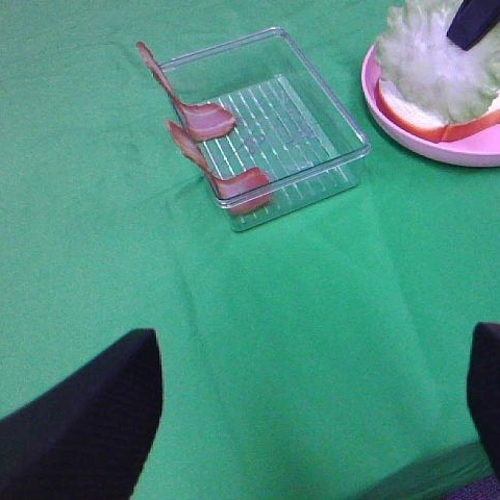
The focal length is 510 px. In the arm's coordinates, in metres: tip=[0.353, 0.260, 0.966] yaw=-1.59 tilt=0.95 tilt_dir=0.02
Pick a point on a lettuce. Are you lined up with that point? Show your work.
Lettuce: pixel (454, 82)
Where the gripper would land if it went straight down: (322, 491)
Offset right in the image ≈ 0.115 m
Offset up in the image ≈ 0.309 m
Image right, in the arm's axes = (cos(yaw), sin(yaw)) = (cos(-1.59), sin(-1.59)) = (-0.019, -1.000)
Image up, in the arm's axes = (-sin(yaw), cos(yaw)) = (1.000, -0.019)
Move = offset right × image right + offset up × image up = 0.115 × (-0.019, -1.000) + 0.309 × (1.000, -0.019) = (0.307, -0.121) m
Target = tip + move = (0.353, 0.260) + (0.307, -0.121) = (0.660, 0.139) m
Distance to move = √(0.307² + (-0.121)²) = 0.330 m
Lined up (within 0.02 m)? 0.330 ≥ 0.02, so no
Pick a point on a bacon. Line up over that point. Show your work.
Bacon: pixel (206, 120)
Where the gripper would land if it went straight down: (322, 491)
Offset right in the image ≈ -0.111 m
Offset up in the image ≈ 0.322 m
Image right, in the arm's axes = (cos(yaw), sin(yaw)) = (cos(-1.59), sin(-1.59)) = (-0.019, -1.000)
Image up, in the arm's axes = (-sin(yaw), cos(yaw)) = (1.000, -0.019)
Move = offset right × image right + offset up × image up = -0.111 × (-0.019, -1.000) + 0.322 × (1.000, -0.019) = (0.324, 0.105) m
Target = tip + move = (0.353, 0.260) + (0.324, 0.105) = (0.677, 0.365) m
Distance to move = √(0.324² + 0.105²) = 0.341 m
Lined up already (within 0.02 m)? 0.341 ≥ 0.02, so no
